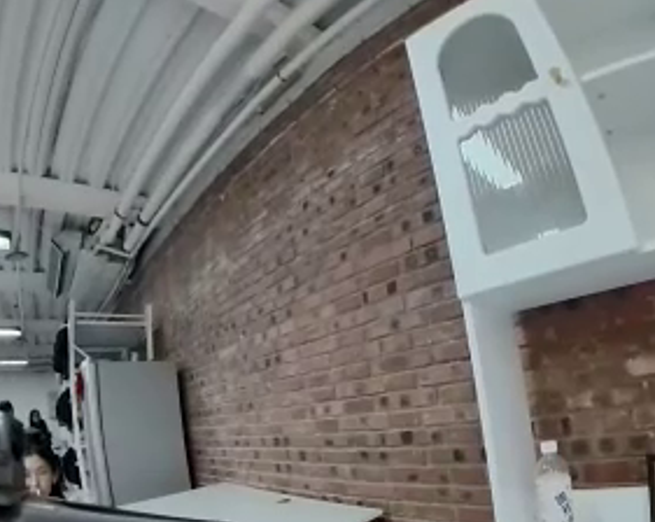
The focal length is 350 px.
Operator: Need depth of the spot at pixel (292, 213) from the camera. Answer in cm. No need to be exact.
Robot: 155 cm
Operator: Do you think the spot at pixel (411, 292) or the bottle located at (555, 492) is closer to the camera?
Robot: The bottle located at (555, 492)
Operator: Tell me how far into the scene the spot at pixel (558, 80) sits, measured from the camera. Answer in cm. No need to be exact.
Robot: 50 cm
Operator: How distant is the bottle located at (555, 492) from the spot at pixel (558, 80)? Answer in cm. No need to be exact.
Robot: 71 cm
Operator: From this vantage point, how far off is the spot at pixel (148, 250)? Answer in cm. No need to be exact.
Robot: 321 cm
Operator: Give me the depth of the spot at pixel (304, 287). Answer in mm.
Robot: 1397 mm
